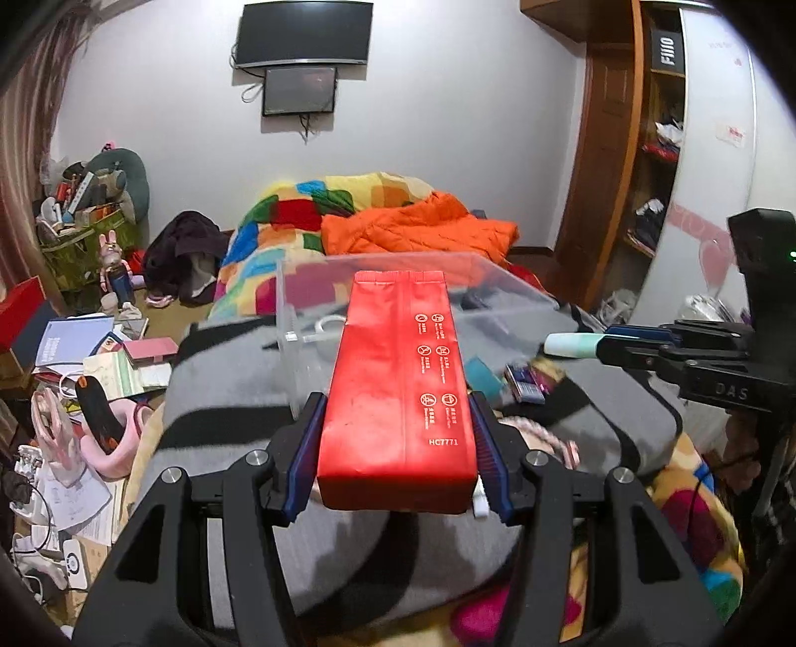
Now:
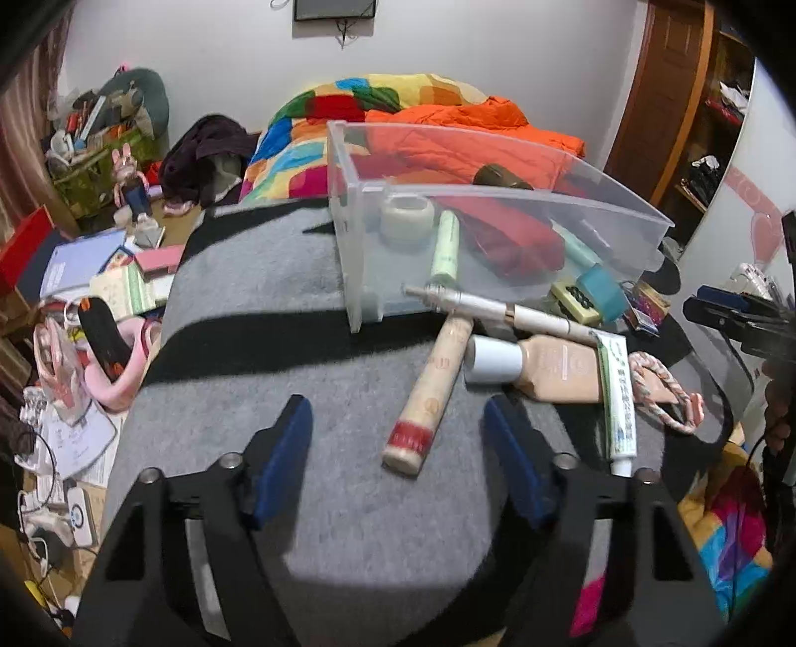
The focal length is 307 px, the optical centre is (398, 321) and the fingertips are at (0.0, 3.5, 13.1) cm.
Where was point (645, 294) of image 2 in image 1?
[537, 368]
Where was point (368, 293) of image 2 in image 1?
[302, 397]
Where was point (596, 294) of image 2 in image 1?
[473, 380]
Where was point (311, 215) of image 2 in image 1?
[268, 332]
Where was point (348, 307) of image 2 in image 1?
[290, 405]
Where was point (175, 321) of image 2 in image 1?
[176, 409]
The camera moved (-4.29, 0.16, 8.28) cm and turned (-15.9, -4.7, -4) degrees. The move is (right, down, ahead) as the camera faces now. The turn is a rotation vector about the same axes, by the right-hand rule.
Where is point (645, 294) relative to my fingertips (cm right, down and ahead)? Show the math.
Match in image 1: (537, 368)
Lens distortion: too large to triangulate
Estimated depth ≈ 19.4 cm
Right of the camera ≈ 20.7 cm
Down from the camera ≈ -2.2 cm
From the fingertips = (right, down, depth) − fingertips = (20.7, -2.2, 19.4) − (0.0, 3.5, 13.1) = (20.7, -5.7, 6.3) cm
Between the fingers? no
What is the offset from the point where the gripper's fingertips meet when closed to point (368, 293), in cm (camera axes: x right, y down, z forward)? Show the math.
Match in image 1: (302, 397)
Lens distortion: too large to triangulate
Estimated depth ≈ 14.8 cm
Right of the camera = (x − centre x) × depth ÷ focal length = (368 − 398) × 14.8 ÷ 307 = -1.4 cm
Down from the camera = (y − centre y) × depth ÷ focal length = (293 − 321) × 14.8 ÷ 307 = -1.3 cm
From the fingertips = (right, down, depth) − fingertips = (-1.4, -1.3, 14.8) − (0.0, 3.5, 13.1) = (-1.4, -4.8, 1.7) cm
Between the fingers? no
